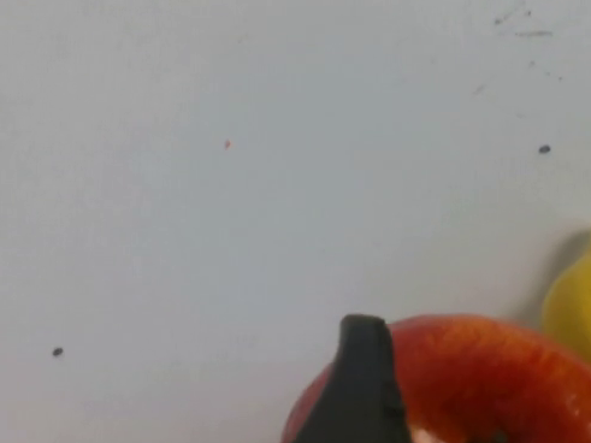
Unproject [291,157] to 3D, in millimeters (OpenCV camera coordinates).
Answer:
(-1, -24, 266)

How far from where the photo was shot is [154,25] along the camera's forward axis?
31.2 centimetres

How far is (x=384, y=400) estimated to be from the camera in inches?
3.28

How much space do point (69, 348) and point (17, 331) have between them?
0.77 inches

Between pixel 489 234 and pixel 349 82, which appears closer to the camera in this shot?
pixel 489 234

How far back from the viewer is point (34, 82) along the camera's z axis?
0.302 m

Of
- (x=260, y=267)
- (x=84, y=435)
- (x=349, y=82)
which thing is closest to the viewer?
(x=84, y=435)

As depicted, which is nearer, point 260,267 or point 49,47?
point 260,267

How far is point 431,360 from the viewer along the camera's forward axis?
144 millimetres

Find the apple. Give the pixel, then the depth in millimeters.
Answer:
[498, 413], 137 millimeters

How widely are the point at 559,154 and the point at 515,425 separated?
0.468ft

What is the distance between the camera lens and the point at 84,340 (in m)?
0.234

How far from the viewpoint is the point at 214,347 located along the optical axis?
22.7 centimetres

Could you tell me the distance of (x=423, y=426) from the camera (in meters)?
0.139

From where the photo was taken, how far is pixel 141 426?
21.6cm

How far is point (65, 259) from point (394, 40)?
152 mm

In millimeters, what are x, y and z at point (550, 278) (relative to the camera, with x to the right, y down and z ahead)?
(79, 18, 227)
